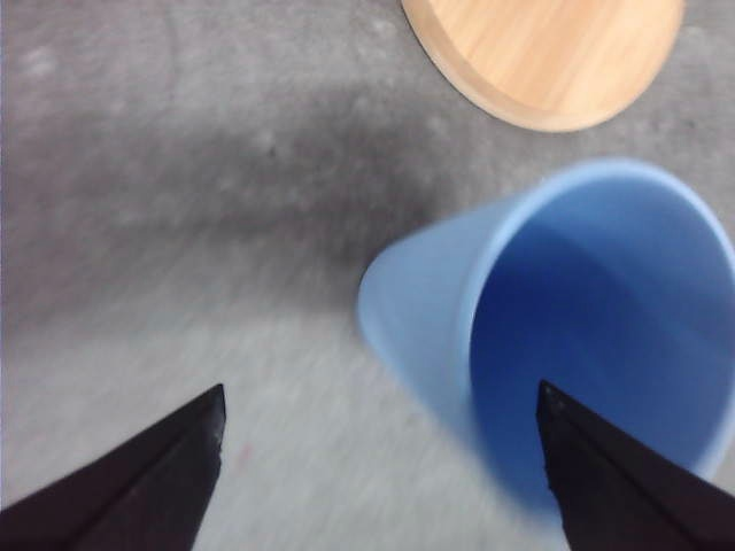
<question>Based on this photo, what's the distance between point (463,179) and point (463,354)? [centimeters] No need to be exact.</question>
<answer>roughly 14 centimeters</answer>
<question>What's the 3D distance point (29,444) to point (283,505)? [centimeters] No need to be exact.</question>
<answer>They're about 9 centimeters apart.</answer>
<question>I'd like the distance from the camera to point (463,354). [centimeters] No need to be exact.</question>
<answer>About 10 centimeters from the camera.</answer>
<question>how far away is point (463,179) from the camera in this shot
[centimeters] No need to be exact.</question>
<answer>The camera is 23 centimeters from point (463,179).</answer>
<question>At what distance from the camera does point (283,505) appear? [centimeters] No need to be exact.</question>
<answer>20 centimeters.</answer>
